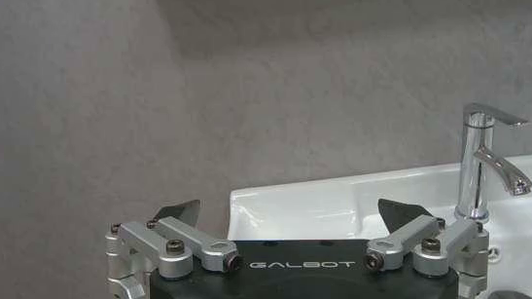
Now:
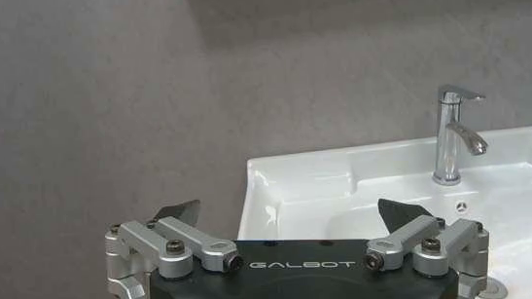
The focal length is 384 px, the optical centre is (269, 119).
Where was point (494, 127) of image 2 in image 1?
[527, 151]
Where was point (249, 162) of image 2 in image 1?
[233, 194]
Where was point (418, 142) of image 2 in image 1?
[437, 170]
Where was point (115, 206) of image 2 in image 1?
[74, 245]
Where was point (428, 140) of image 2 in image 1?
[449, 168]
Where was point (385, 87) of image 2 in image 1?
[397, 104]
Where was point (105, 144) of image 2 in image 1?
[60, 172]
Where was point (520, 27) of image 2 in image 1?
out of view
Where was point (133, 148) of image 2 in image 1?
[94, 177]
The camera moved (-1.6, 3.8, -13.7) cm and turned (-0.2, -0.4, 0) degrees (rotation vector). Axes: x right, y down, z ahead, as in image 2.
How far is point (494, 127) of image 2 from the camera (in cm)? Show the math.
Match in image 1: (527, 151)
Lens distortion: small
Without the rotation = (527, 151) rotated by (0.2, 0.4, 0) degrees = (531, 150)
Parallax in x = 531 - 494 = 37 px
Pixels from centre = 531 - 269 = 262 px
Depth = (focal length * move right - pixels from centre * move ahead) / parallax = (384 * (-1.6) - 262 * (-13.7)) / 37 = (-614.4 - (-3589.4)) / 37 = 2975 / 37 = 80.4 cm
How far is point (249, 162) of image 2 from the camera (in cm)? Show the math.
Match in image 1: (233, 194)
Lens distortion: small
Without the rotation = (233, 194) rotated by (0.2, 0.4, 0) degrees = (236, 193)
Parallax in y = 193 - 162 = 31 px
Pixels from centre = 193 - 119 = 74 px
Depth = (focal length * move down - pixels from centre * move ahead) / parallax = (384 * 3.8 - 74 * (-13.7)) / 31 = (1459.2 - (-1013.8)) / 31 = 2473 / 31 = 79.8 cm
